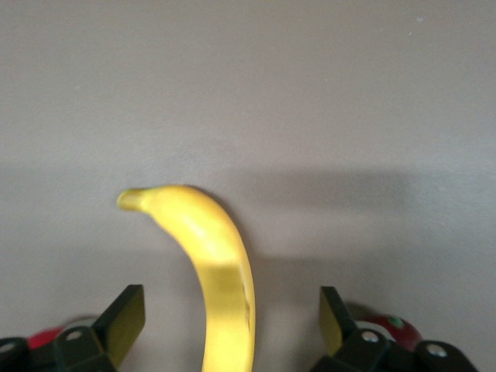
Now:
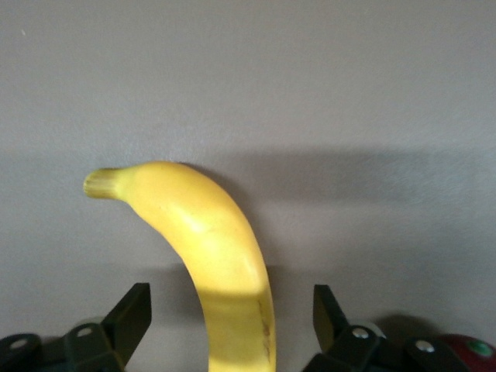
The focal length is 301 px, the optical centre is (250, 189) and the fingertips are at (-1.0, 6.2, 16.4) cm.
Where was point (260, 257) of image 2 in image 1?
[245, 257]
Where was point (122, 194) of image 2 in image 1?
[147, 207]
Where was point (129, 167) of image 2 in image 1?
[152, 188]
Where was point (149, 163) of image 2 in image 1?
[167, 186]
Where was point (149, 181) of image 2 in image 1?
[167, 199]
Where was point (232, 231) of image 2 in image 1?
[226, 237]
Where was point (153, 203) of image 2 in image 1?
[169, 215]
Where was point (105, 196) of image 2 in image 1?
[133, 208]
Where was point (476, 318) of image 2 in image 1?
[405, 305]
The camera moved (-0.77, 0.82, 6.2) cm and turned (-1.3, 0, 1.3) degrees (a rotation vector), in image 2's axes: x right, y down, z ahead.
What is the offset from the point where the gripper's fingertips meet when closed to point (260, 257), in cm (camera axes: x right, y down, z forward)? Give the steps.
In image 1: (245, 257)
Lens distortion: small
With the camera's turn undone = (245, 257) rotated by (1.3, 0, -1.3) degrees = (246, 250)
Shift in x = 246 - 260 = -14 px
Pixels from centre = 246 - 250 = -4 px
Depth = (focal length × move right - pixels from centre × move ahead) / shift = (301 × (-0.77) - (-4) × 6.2) / (-14) = (-231.77 - (-24.8)) / (-14) = -206.97 / (-14) = 14.8 cm
Right of the camera = (x - centre x) × depth / focal length = (260 - 250) × 14.8 / 301 = 0.5 cm
Down from the camera = (y - centre y) × depth / focal length = (257 - 189) × 14.8 / 301 = 3.3 cm
Offset = (right, down, depth) - fingertips = (0.5, 3.3, 14.8) - (-1.0, 6.2, 16.4) = (1.5, -2.9, -1.6) cm
If I closed now, would that point be between the fingertips? no
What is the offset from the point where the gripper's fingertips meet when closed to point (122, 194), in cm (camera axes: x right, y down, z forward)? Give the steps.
In image 1: (147, 207)
Lens distortion: small
With the camera's turn undone = (147, 207) rotated by (1.3, 0, -1.3) degrees = (147, 202)
Shift in x = 147 - 122 = 25 px
Pixels from centre = 147 - 250 = -103 px
Depth = (focal length × move right - pixels from centre × move ahead) / shift = (301 × (-0.77) - (-103) × 6.2) / 25 = (-231.77 - (-638.6)) / 25 = 406.83 / 25 = 16.3 cm
Right of the camera = (x - centre x) × depth / focal length = (122 - 250) × 16.3 / 301 = -6.9 cm
Down from the camera = (y - centre y) × depth / focal length = (194 - 189) × 16.3 / 301 = 0.3 cm
Offset = (right, down, depth) - fingertips = (-6.9, 0.3, 16.3) - (-1.0, 6.2, 16.4) = (-5.9, -5.9, -0.1) cm
If I closed now, would that point be between the fingertips? no
